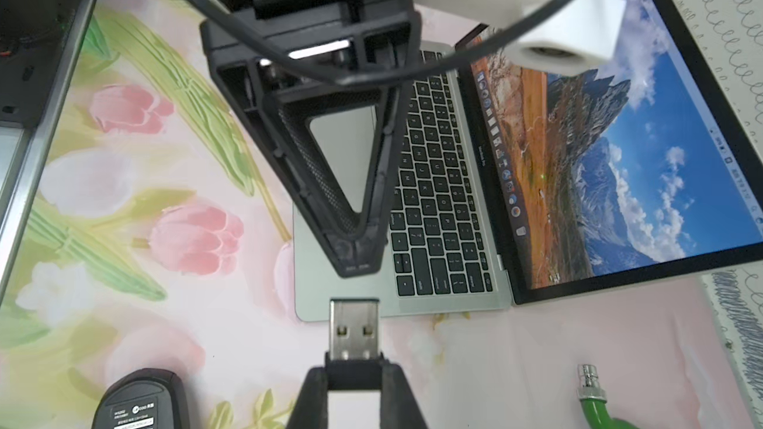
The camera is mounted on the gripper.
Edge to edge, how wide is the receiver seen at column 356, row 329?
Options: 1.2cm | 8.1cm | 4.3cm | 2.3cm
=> 1.2cm
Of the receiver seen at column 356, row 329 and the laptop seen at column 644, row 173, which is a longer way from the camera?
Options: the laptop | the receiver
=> the laptop
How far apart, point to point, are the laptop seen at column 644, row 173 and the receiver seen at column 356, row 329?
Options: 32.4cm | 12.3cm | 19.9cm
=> 32.4cm
